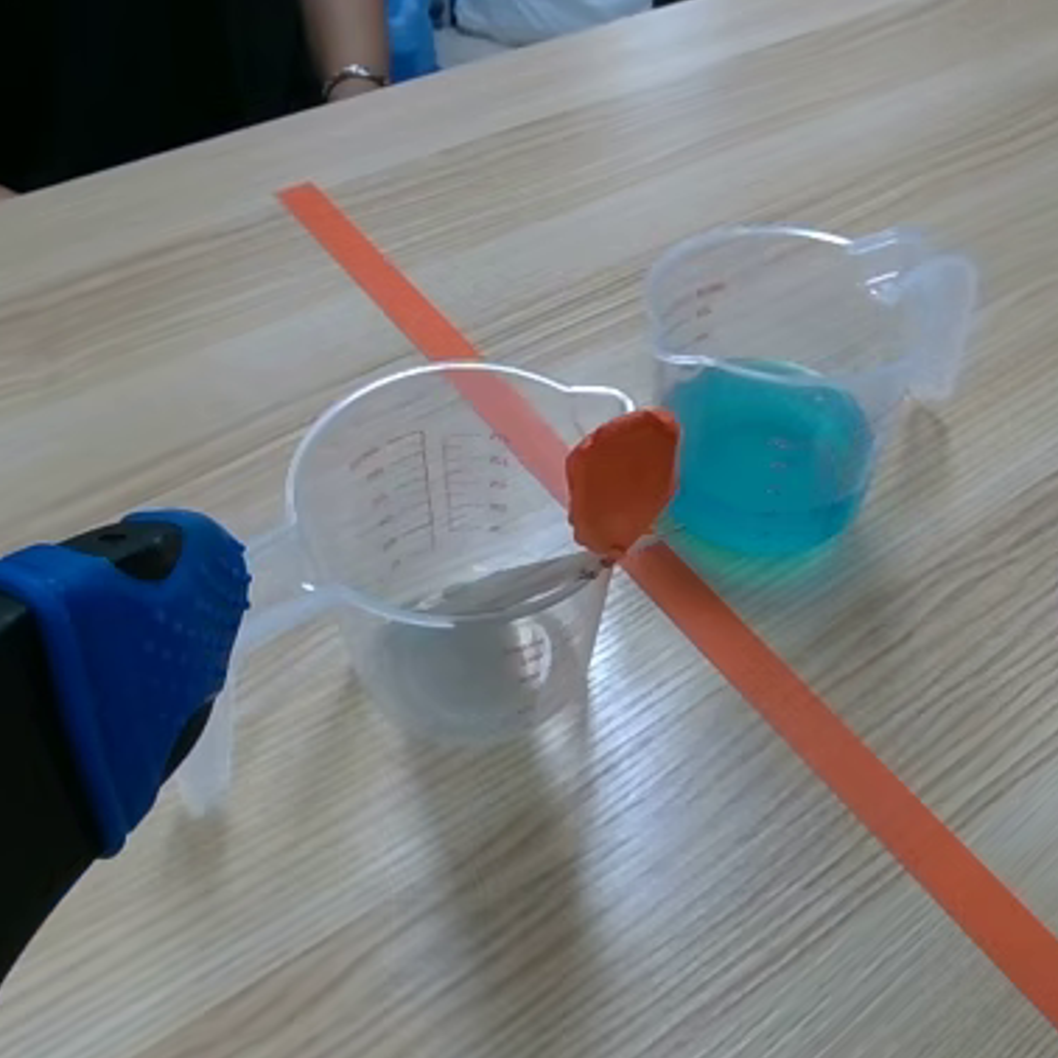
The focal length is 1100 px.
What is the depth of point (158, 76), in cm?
67.1
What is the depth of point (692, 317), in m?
0.394
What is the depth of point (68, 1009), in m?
0.285
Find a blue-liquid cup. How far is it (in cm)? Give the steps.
Position in the image: (796, 337)
Opposite edges: (811, 230), (811, 547)
Size in the image = 547 - 230 = 317 px
True size ≈ 11.1 cm
Distance = focal length * true size / size in the image = 1100 * 11.1 / 317 = 38.5 cm
